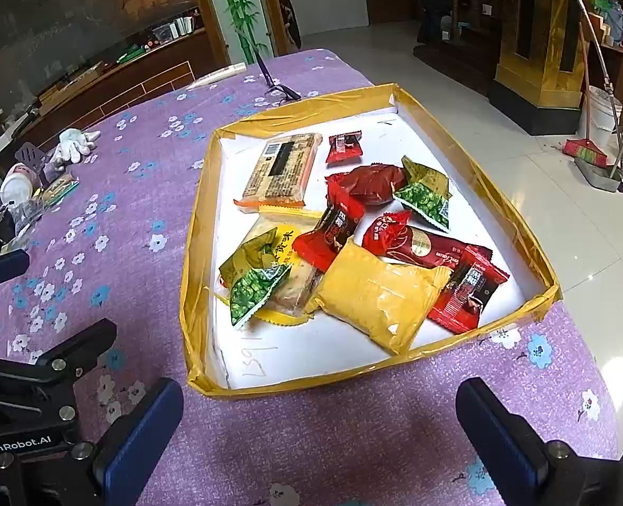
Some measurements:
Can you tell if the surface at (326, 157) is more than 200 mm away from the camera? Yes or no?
Yes

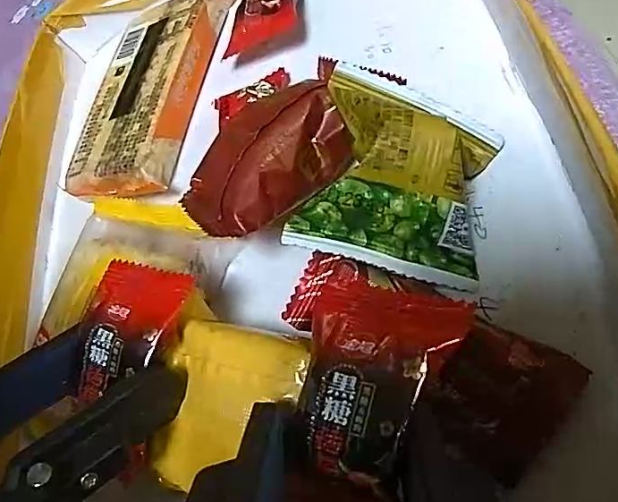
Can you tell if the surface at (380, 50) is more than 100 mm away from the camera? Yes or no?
Yes

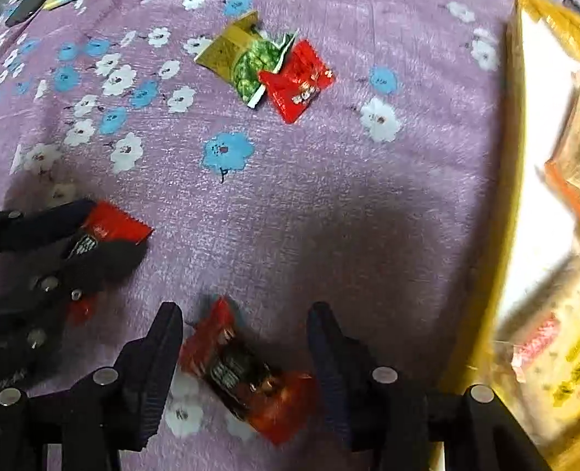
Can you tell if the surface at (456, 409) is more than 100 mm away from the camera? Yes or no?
No

